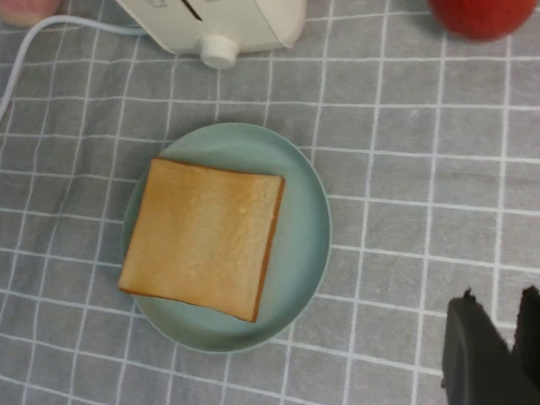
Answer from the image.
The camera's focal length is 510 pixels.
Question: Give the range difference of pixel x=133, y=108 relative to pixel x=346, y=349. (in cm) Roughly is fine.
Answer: 13cm

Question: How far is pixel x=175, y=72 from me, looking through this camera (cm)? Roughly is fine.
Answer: 50cm

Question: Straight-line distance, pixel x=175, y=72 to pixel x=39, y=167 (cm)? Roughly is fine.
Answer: 17cm

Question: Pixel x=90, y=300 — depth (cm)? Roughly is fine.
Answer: 48cm

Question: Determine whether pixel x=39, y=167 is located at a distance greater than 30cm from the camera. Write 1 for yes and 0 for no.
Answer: 1

